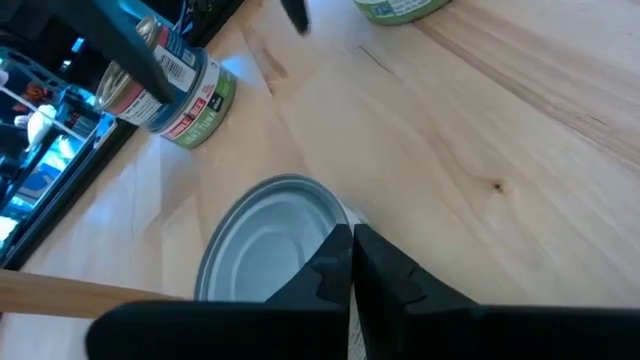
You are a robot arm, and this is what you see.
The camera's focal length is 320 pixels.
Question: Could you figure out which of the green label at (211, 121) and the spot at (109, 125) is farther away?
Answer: spot at (109, 125)

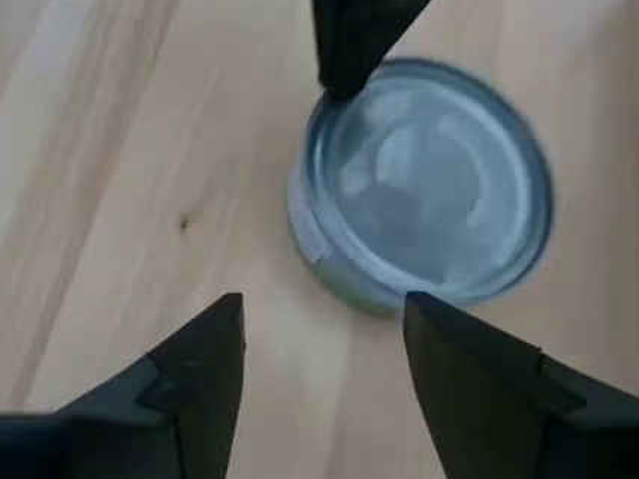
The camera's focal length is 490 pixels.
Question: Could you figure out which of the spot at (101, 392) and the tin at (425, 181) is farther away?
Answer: tin at (425, 181)

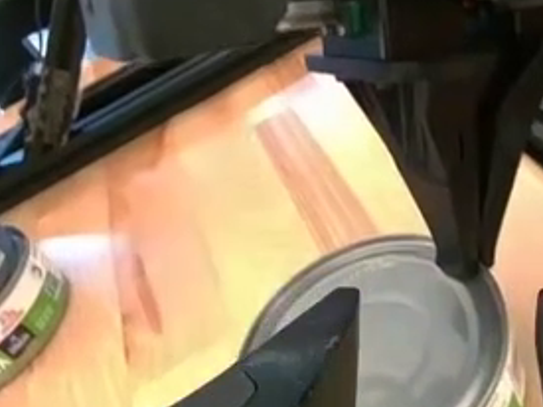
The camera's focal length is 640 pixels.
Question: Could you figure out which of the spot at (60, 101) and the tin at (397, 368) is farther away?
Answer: spot at (60, 101)

